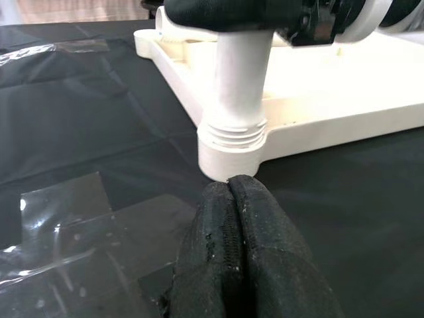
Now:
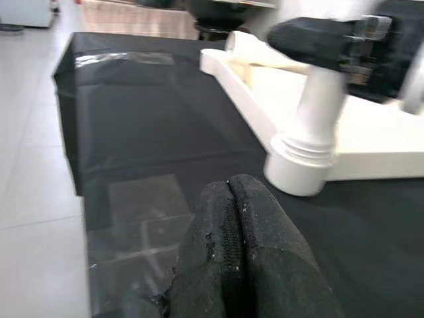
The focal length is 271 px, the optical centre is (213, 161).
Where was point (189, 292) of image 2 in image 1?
on the gripper
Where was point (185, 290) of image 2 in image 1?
on the gripper
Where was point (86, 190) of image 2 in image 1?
out of view
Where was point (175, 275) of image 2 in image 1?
on the gripper
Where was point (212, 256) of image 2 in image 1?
on the gripper
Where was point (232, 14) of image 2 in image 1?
out of view
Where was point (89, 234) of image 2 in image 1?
out of view
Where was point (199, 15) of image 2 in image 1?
out of view
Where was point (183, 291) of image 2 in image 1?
on the gripper
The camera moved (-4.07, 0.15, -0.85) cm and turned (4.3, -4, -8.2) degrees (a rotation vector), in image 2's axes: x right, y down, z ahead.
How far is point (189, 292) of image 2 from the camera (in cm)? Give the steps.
In image 1: it moves with the camera, so can't triangulate
Estimated depth ≈ 5.6 cm
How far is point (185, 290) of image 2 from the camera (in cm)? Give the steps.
In image 1: it moves with the camera, so can't triangulate
Estimated depth ≈ 5.8 cm
